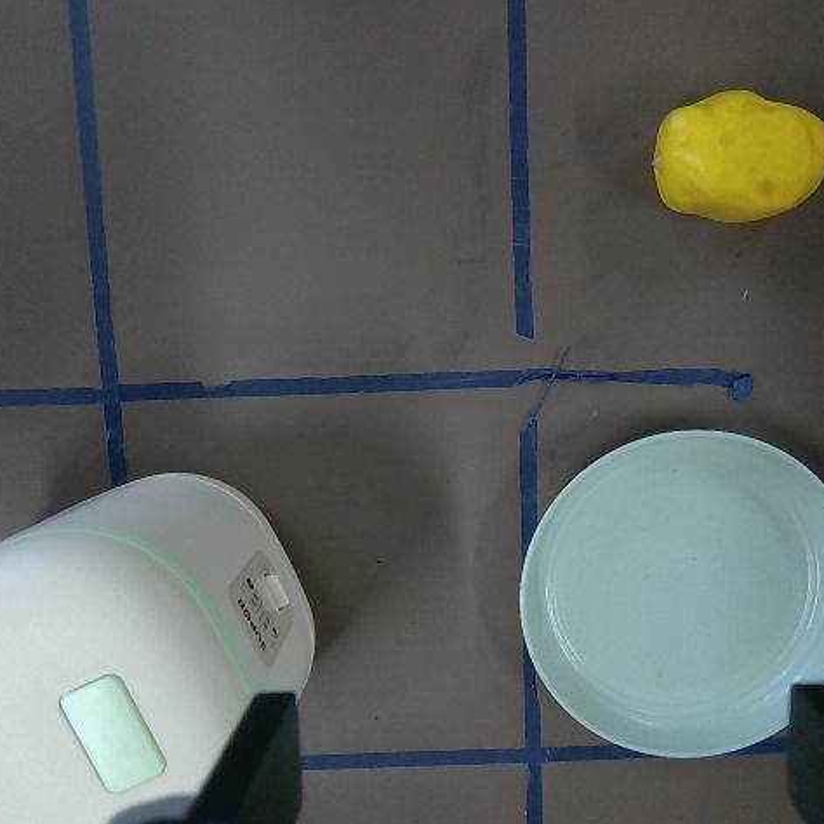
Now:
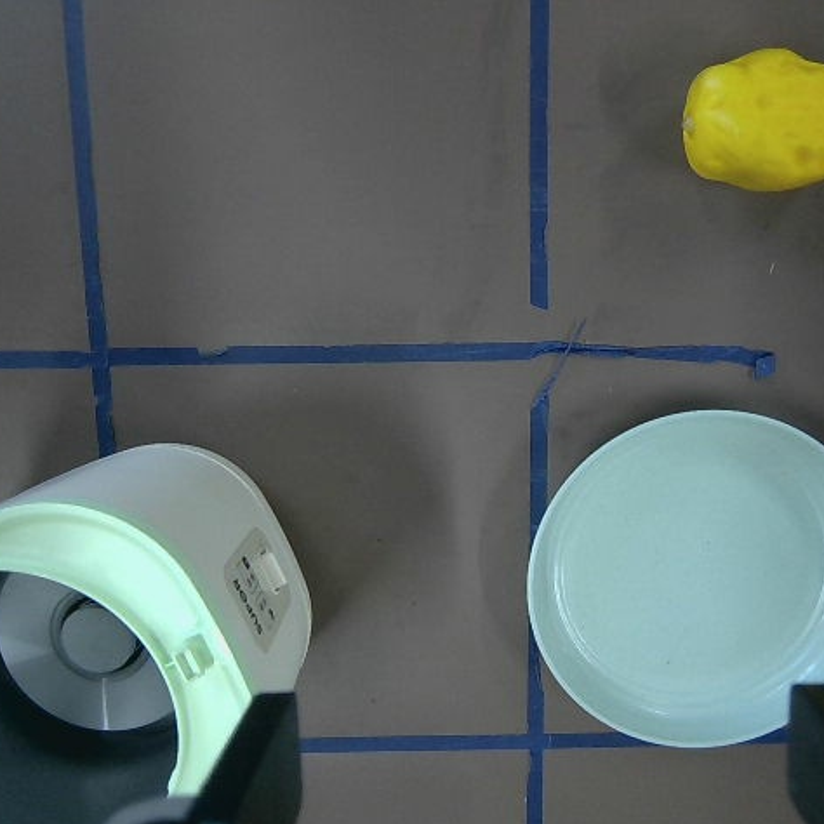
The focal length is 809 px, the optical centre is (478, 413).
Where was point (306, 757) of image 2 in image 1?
[311, 773]
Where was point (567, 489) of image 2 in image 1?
[556, 509]
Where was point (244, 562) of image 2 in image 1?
[248, 583]
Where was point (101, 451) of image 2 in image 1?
[114, 481]
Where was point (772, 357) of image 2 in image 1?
[749, 378]
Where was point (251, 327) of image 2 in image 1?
[253, 362]
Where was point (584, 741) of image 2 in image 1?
[581, 754]
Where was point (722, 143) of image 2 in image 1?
[689, 179]
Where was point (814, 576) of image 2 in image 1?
[797, 588]
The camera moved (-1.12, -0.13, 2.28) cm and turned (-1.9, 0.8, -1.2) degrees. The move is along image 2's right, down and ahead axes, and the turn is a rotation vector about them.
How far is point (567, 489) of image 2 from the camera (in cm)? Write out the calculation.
In image 1: (556, 509)
Lens distortion: small
Corrected for the turn = (556, 509) rotated by (1.9, -0.8, 1.2) degrees = (543, 483)
Disparity in x = 543 - 567 = -24 px
Pixels from centre = 543 - 478 = 65 px
Depth = (focal length * move right - pixels from centre * move ahead) / disparity = (809 * (-1.12) - 65 * 2.28) / (-24) = (-906.08 - 148.2) / (-24) = -1054.28 / (-24) = 43.9 cm
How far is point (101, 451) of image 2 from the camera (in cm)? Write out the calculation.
In image 1: (114, 481)
Lens distortion: small
Corrected for the turn = (114, 481) rotated by (1.9, -0.8, 1.2) degrees = (100, 447)
Disparity in y = 447 - 451 = -4 px, too small to triangulate
Depth by eye: about 45.3 cm
